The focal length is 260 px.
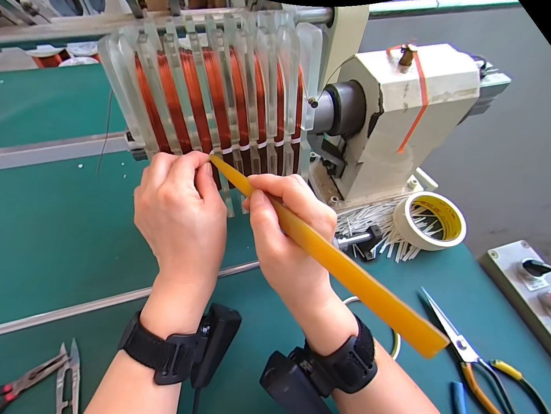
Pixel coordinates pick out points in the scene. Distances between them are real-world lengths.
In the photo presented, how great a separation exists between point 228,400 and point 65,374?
0.188m

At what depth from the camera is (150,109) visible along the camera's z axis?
220mm

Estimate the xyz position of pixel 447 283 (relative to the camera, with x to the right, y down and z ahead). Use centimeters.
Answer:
(26.1, 11.5, 38.7)

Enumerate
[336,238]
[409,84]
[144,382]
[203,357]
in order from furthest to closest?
1. [336,238]
2. [409,84]
3. [203,357]
4. [144,382]

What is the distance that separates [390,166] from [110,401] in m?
0.397

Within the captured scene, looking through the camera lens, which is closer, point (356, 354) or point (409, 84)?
point (356, 354)

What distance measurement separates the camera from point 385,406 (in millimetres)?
201

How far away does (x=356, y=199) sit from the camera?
1.379 ft

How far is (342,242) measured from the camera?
1.100 ft

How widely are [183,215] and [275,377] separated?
15.0 centimetres

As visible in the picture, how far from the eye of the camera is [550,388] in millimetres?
309

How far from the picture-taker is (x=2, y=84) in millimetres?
590

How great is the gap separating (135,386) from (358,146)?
0.324 metres

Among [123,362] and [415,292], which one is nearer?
[123,362]

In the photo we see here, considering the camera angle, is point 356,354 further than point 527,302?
No

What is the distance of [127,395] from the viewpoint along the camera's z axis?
0.182m

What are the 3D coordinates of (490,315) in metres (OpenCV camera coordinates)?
(0.310, 0.156, 0.368)

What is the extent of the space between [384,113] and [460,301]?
0.310 meters

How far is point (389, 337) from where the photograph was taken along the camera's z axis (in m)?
0.334

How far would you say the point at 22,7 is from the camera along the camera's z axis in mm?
282

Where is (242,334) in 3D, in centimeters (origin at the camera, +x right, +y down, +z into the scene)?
(-4.2, 16.2, 32.5)

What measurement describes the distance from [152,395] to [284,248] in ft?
0.481

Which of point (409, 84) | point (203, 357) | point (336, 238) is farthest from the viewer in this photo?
point (336, 238)
